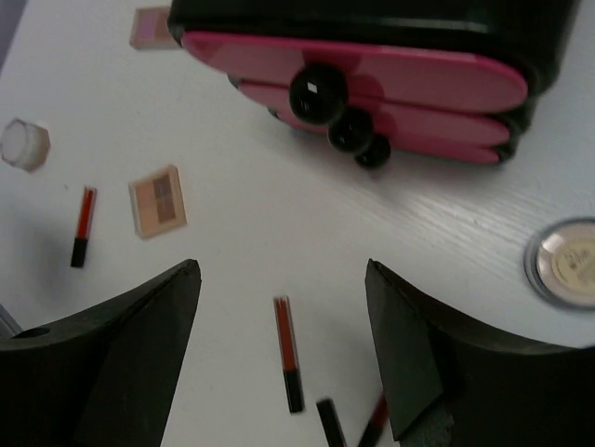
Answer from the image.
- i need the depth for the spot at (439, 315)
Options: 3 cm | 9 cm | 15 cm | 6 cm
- 9 cm
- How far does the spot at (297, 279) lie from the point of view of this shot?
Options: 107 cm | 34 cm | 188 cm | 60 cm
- 34 cm
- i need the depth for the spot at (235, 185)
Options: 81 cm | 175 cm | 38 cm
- 38 cm
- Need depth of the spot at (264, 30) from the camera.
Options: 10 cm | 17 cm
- 17 cm
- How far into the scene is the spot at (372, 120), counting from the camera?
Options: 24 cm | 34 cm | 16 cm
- 24 cm
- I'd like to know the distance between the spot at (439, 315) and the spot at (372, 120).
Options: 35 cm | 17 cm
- 17 cm
